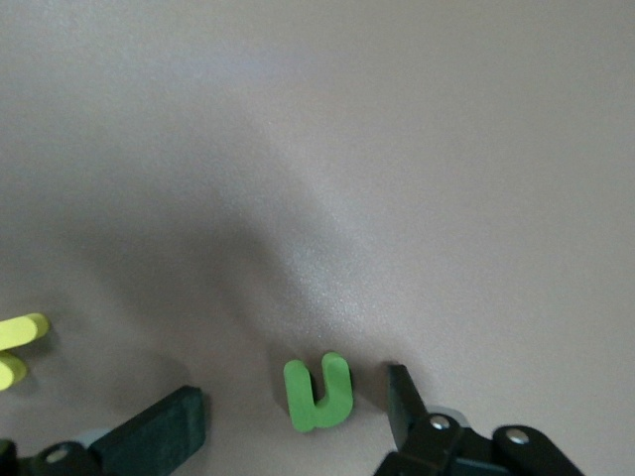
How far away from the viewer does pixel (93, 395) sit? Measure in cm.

~12.9 centimeters.

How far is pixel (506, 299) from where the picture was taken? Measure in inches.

~6.3 inches.

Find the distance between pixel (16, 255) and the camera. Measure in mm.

~125 millimeters.

